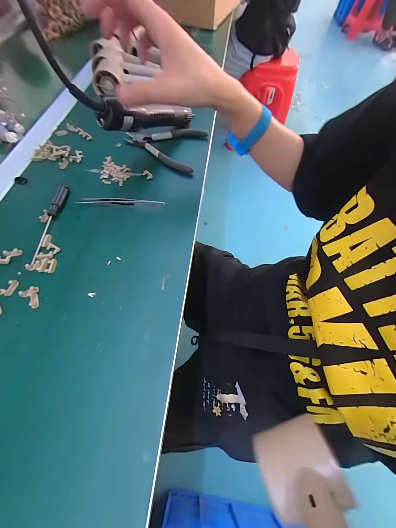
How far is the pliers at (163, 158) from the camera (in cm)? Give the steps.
Edges: (128, 143), (192, 168)
Real size parallel to the image plane ~ 12.7 cm
Apparent size = sqrt((192 - 128)**2 + (168 - 143)**2) = 69 px
Focal length ~ 200 px
Depth = focal length * real size / apparent size = 200 * 12.7 / 69 = 36.8 cm
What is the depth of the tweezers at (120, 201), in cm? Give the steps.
Edges: (78, 200), (165, 203)
Real size parallel to the image plane ~ 13.0 cm
Apparent size = sqrt((165 - 78)**2 + (203 - 200)**2) = 87 px
Depth = focal length * real size / apparent size = 200 * 13.0 / 87 = 29.9 cm
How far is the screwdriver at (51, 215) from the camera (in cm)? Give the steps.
Edges: (70, 189), (29, 264)
Real size parallel to the image plane ~ 12.0 cm
Apparent size = sqrt((70 - 29)**2 + (264 - 189)**2) = 85 px
Depth = focal length * real size / apparent size = 200 * 12.0 / 85 = 28.2 cm
